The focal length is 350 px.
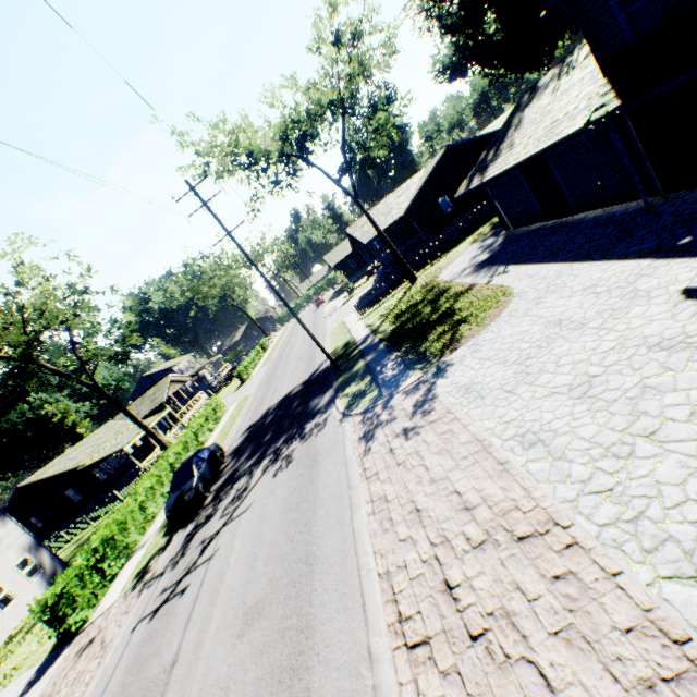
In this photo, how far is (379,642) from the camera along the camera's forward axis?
5.34 metres

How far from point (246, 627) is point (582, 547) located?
22.7 feet

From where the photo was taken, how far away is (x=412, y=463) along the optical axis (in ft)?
27.5

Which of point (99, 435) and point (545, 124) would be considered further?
point (99, 435)

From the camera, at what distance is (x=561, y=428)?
6.47 m

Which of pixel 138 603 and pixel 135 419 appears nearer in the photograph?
pixel 138 603

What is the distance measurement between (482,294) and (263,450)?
1236 cm

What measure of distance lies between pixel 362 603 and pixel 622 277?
997 centimetres

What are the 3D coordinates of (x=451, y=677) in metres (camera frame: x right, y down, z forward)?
(1.29, 4.12, 4.36)

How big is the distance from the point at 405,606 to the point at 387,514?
2.03 metres

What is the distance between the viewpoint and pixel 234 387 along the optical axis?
4766 cm

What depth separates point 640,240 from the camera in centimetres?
1017

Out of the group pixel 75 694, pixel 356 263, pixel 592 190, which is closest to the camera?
pixel 75 694

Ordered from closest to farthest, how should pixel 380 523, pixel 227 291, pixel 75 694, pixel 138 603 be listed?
pixel 380 523 < pixel 75 694 < pixel 138 603 < pixel 227 291

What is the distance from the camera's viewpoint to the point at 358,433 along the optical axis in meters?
11.6

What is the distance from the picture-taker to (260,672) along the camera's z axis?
20.7 ft

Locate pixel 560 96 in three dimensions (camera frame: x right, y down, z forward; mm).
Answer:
(8676, -10326, 14273)

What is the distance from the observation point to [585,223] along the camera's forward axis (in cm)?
1398

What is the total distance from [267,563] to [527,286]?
12.1m

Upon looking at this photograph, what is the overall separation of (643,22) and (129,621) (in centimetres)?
2433

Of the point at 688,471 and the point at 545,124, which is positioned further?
the point at 545,124

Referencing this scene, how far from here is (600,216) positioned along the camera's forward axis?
44.6 feet

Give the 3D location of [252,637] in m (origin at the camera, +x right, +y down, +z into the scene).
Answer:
(-1.98, 5.95, 7.17)
